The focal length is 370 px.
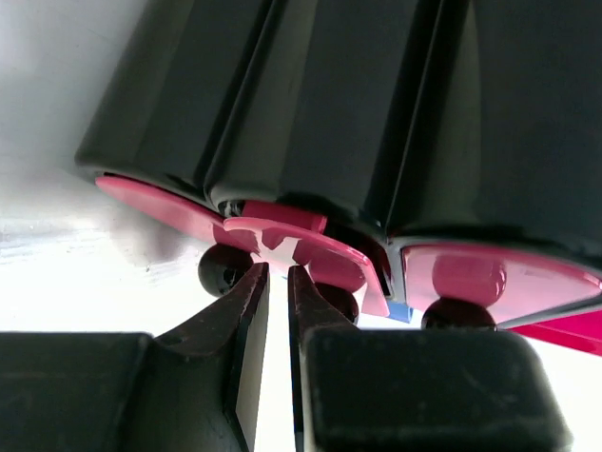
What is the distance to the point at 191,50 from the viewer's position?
12.4cm

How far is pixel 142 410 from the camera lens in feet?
0.125

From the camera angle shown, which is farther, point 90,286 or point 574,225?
point 90,286

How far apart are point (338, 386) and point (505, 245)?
80 mm

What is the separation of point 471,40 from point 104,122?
0.120 m

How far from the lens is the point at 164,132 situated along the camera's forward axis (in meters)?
0.120

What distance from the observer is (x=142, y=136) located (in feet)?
0.396

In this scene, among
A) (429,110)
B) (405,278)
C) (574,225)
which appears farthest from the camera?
(405,278)

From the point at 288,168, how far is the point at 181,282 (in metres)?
0.142

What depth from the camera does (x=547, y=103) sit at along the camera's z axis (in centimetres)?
9.8

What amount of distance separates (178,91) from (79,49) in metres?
0.046

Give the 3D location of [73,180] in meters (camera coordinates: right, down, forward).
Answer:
(-0.088, -0.018, 0.142)

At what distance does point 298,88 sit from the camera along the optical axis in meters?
0.110

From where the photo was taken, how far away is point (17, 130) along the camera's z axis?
119 mm

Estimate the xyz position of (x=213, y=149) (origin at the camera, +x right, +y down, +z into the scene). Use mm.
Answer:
(-28, -24, 118)

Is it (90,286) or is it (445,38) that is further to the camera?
(90,286)

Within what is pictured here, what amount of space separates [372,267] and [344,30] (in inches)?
2.95

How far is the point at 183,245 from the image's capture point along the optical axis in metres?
0.214

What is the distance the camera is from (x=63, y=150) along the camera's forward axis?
5.33 inches

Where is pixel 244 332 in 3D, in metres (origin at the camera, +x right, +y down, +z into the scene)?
(-0.013, 0.025, 0.086)

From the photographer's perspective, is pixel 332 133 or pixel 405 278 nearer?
pixel 332 133

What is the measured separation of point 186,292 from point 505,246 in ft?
0.601

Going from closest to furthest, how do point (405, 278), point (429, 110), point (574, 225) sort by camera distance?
point (574, 225) < point (429, 110) < point (405, 278)
